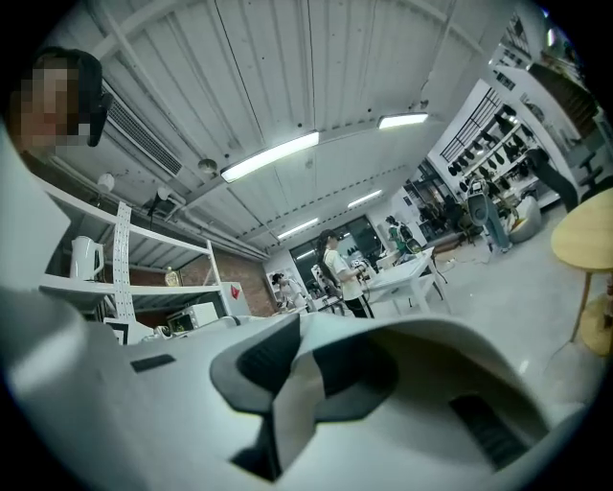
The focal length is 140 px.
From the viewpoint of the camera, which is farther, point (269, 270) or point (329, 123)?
point (269, 270)

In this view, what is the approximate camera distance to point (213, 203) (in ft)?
7.178

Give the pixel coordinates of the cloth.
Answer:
(291,408)

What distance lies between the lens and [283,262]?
4442 mm

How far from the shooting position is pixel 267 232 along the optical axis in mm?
3814

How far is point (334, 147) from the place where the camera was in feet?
7.233

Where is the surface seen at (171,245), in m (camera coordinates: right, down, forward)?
(-1.198, 0.027, 1.017)

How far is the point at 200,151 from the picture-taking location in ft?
4.311

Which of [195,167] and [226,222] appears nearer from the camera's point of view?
[195,167]

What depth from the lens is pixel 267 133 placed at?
1.540 meters

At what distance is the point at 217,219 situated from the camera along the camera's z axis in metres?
2.620

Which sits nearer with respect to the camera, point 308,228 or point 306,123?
point 306,123

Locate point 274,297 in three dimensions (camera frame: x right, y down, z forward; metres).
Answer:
(-1.007, 1.759, 4.404)

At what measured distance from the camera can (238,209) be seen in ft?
8.737

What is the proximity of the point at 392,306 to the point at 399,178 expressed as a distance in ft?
12.788

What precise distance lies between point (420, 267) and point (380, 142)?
2.695m

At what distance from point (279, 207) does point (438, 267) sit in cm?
394.8

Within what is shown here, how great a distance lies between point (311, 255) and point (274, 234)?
1.318 m
